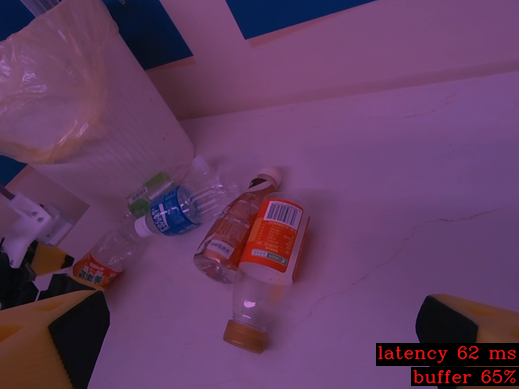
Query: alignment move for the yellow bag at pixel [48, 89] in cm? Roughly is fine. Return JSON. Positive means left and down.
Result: {"left_cm": 26, "down_cm": -1}
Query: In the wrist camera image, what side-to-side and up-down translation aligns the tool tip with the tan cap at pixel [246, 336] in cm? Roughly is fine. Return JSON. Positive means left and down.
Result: {"left_cm": 1, "down_cm": 17}
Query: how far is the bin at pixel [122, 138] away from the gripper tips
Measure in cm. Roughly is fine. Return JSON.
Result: {"answer_cm": 44}
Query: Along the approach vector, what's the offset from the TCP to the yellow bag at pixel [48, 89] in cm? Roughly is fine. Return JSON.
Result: {"answer_cm": 32}
